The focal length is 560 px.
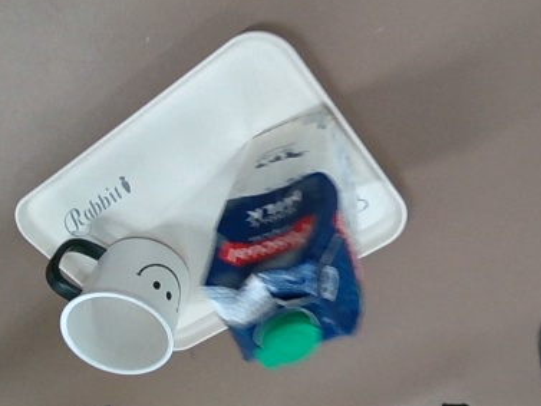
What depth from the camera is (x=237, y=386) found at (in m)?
0.64

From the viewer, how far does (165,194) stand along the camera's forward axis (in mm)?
508

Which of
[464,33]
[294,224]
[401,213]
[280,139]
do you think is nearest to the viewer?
[294,224]

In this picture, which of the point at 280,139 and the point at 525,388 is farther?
the point at 525,388

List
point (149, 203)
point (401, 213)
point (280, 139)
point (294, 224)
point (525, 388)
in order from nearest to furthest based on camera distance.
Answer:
point (294, 224) → point (280, 139) → point (401, 213) → point (149, 203) → point (525, 388)

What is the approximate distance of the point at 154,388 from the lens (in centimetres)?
66.1

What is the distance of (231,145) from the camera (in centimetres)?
47.2

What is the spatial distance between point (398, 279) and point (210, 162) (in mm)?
214

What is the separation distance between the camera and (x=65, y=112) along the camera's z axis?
47.9 cm

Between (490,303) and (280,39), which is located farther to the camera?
(490,303)

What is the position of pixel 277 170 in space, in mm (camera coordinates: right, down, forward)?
(6, -23, 392)

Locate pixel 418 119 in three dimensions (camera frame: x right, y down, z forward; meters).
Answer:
(0.121, -0.068, 0.445)

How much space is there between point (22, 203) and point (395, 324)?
1.250ft

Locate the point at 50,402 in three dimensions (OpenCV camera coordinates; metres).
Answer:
(-0.268, 0.245, 0.696)

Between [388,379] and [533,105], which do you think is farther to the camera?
[388,379]

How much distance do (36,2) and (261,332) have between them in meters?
0.31

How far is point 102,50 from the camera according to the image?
447mm

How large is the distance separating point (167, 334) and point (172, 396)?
204 mm

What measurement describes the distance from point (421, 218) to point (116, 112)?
11.01 inches

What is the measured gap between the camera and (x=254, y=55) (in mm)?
427

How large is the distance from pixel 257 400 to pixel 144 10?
44.8cm

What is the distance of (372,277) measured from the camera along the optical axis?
539 millimetres

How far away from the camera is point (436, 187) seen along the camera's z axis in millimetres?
477
